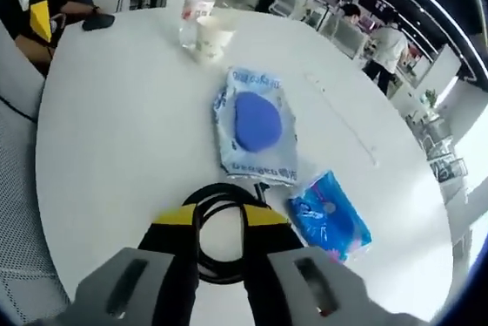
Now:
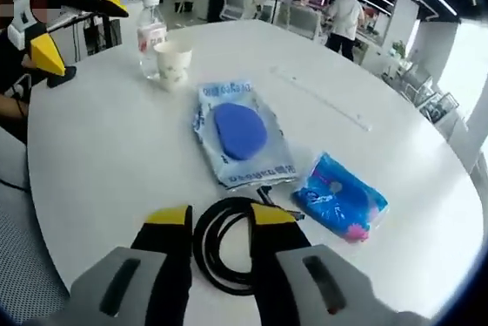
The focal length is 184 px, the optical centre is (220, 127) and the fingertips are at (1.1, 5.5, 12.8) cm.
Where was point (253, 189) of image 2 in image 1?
[252, 183]
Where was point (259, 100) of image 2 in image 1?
[284, 100]
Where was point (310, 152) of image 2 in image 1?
[316, 165]
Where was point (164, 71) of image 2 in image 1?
[201, 44]
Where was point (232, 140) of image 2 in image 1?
[246, 130]
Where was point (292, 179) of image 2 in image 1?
[291, 185]
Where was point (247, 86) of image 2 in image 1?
[276, 83]
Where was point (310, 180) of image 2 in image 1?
[308, 193]
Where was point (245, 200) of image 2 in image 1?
[240, 191]
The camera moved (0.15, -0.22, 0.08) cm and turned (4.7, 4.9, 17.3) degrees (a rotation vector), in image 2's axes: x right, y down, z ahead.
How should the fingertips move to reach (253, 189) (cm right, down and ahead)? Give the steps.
Same point in image 1: (252, 183)
Lens distortion: small
Without the rotation = (252, 183) rotated by (-4.7, -4.9, -17.3) degrees = (254, 189)
Disparity in x = 254 - 253 = 1 px, too small to triangulate
Depth ≈ 21.5 cm
Right of the camera ≈ 4.1 cm
Down from the camera ≈ 7.7 cm
From the fingertips = (right, down, depth) - fingertips = (4.1, 7.7, 21.5) - (1.1, 5.5, 12.8) = (3.0, 2.2, 8.7) cm
Between the fingers? no
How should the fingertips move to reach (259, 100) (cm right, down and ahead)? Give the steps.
Same point in image 1: (284, 100)
Lens distortion: small
Without the rotation = (284, 100) rotated by (-4.7, -4.9, -17.3) degrees = (258, 101)
Disparity in x = 258 - 259 = -1 px, too small to triangulate
Depth ≈ 32.0 cm
Right of the camera ≈ 7.0 cm
Down from the camera ≈ -4.7 cm
From the fingertips = (right, down, depth) - fingertips = (7.0, -4.7, 32.0) - (1.1, 5.5, 12.8) = (5.9, -10.2, 19.2) cm
Between the fingers? no
